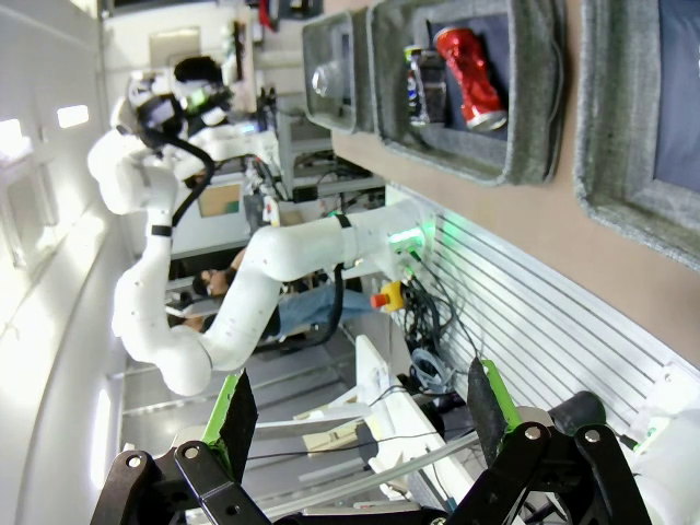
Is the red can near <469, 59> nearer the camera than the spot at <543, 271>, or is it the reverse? Closer: the red can near <469, 59>
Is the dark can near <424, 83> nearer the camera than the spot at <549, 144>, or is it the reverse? Closer: the spot at <549, 144>
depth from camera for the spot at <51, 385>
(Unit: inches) It's 85.1 in away.
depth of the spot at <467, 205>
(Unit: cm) Close to 54.0 cm.
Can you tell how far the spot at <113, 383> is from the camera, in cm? It's roughly 341.1 cm from the lens.
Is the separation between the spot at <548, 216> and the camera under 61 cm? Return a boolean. true
